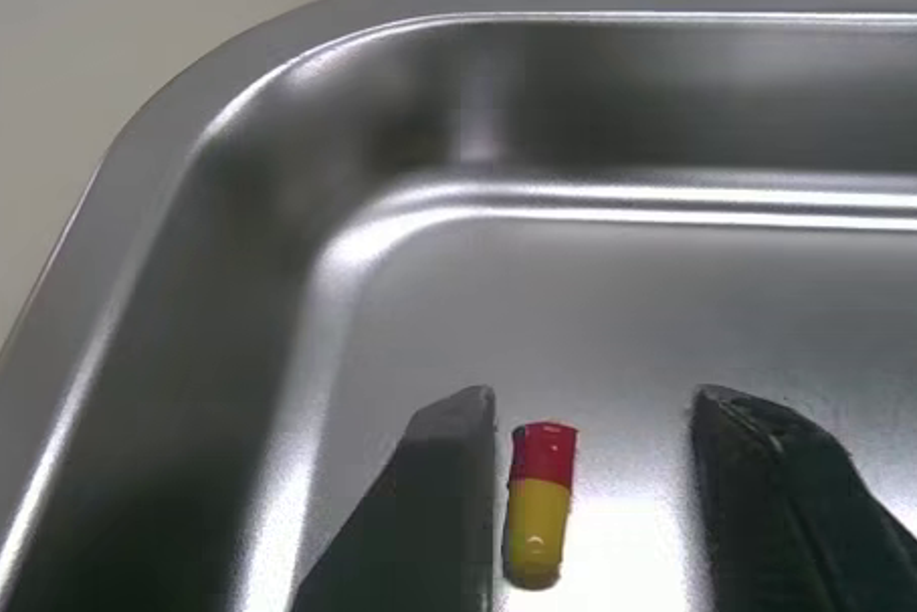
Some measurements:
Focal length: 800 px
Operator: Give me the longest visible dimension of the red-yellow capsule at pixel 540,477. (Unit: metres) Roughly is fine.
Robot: 0.02
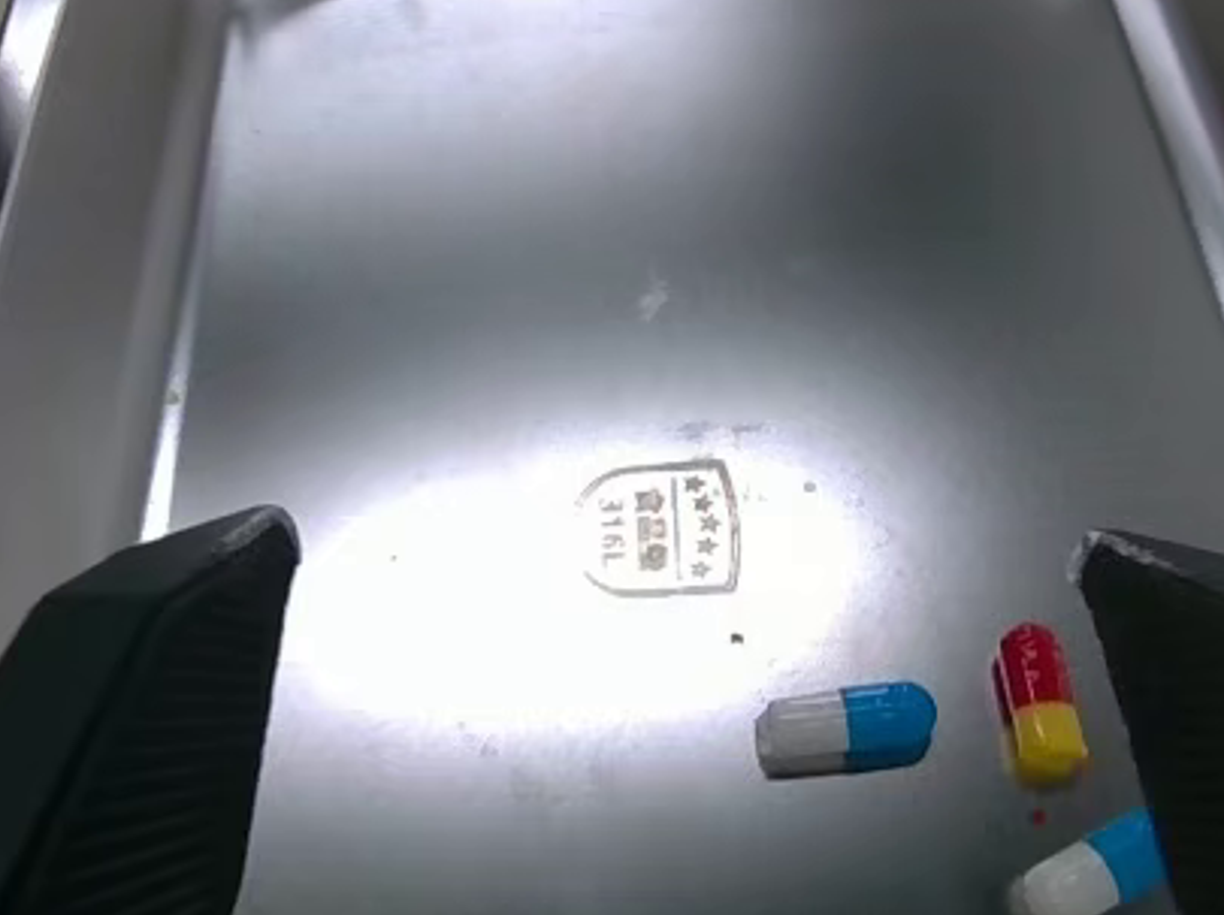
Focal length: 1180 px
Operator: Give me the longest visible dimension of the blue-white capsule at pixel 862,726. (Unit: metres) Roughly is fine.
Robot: 0.02
